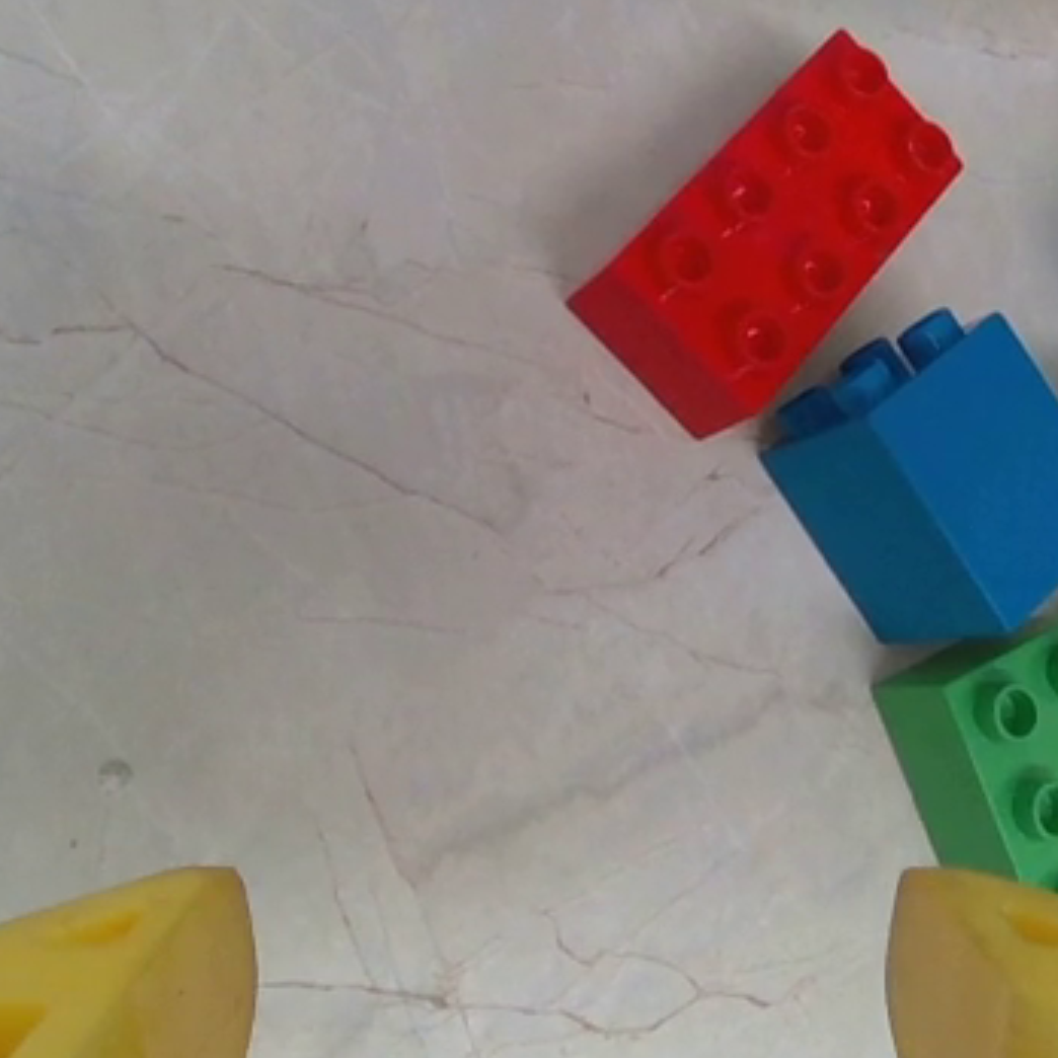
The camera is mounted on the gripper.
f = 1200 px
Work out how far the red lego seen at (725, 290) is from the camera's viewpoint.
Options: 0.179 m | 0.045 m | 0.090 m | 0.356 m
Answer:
0.179 m
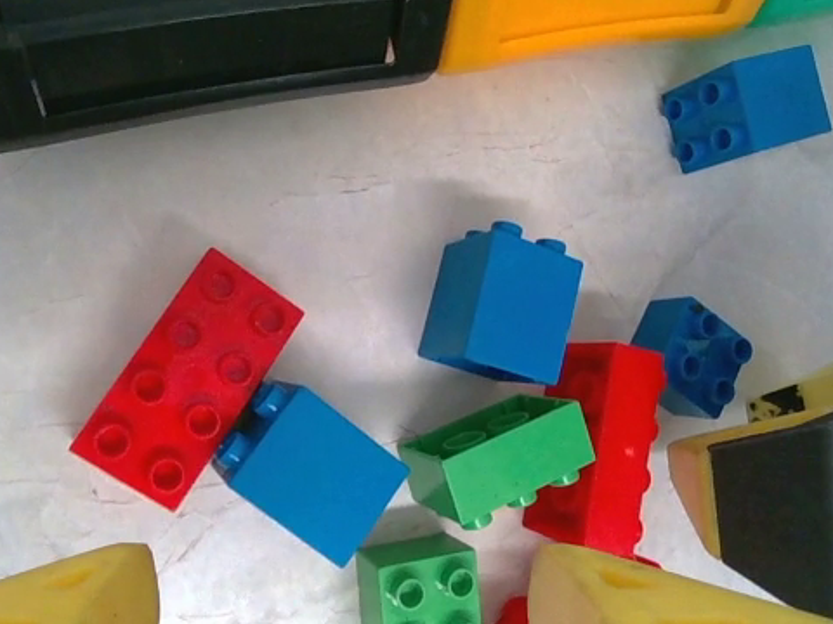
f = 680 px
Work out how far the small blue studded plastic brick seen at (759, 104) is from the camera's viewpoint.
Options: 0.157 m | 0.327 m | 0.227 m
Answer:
0.227 m
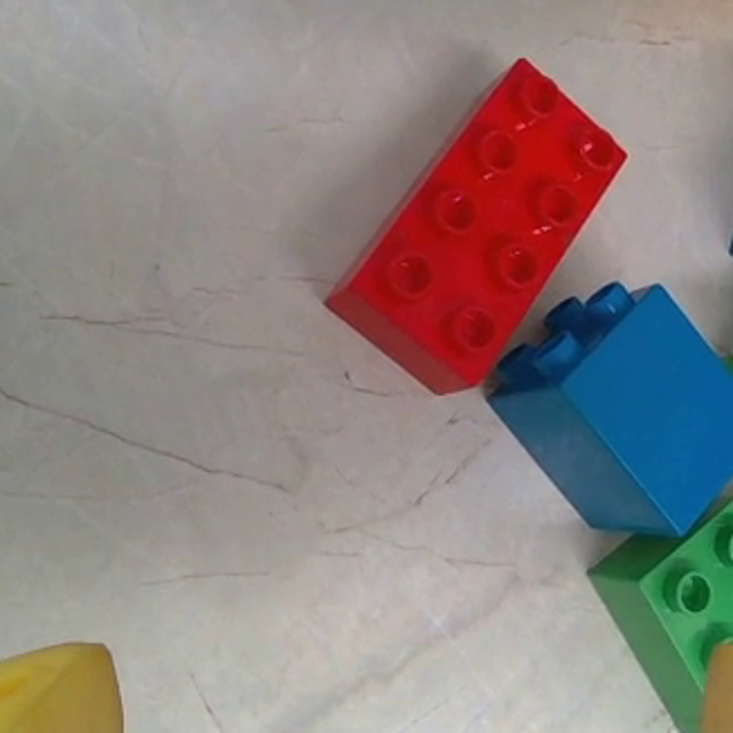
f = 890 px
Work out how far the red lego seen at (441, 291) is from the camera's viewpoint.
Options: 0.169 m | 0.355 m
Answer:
0.169 m
